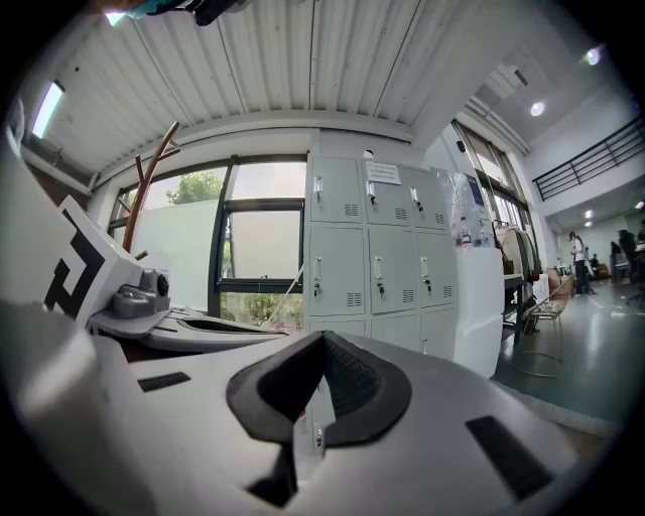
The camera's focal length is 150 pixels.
<question>How much is the distance from point (x=287, y=216) to point (x=224, y=146)? (Unit: cm)</question>
<answer>116.4 cm</answer>
<question>Along the viewing direction, how far away is point (x=224, y=146)? (Unit: cm)</question>
<answer>133.6 cm</answer>
<question>Looking at this photo, what's the depth of point (x=194, y=192)? (Unit: cm)</question>
<answer>146.8 cm</answer>
<question>Could you check if point (x=307, y=226) is closer to the camera than 40 cm? Reply YES or NO.</question>
<answer>NO</answer>
<question>Could you estimate how far point (x=452, y=248) is from the camera? (Unit: cm)</question>
<answer>78.4 cm</answer>
<question>Is the camera closer to point (x=312, y=266) than to point (x=287, y=216)? Reply YES or NO.</question>
<answer>YES</answer>
<question>distance camera point (x=345, y=294)
(Unit: cm)</question>
<answer>68.8 cm</answer>
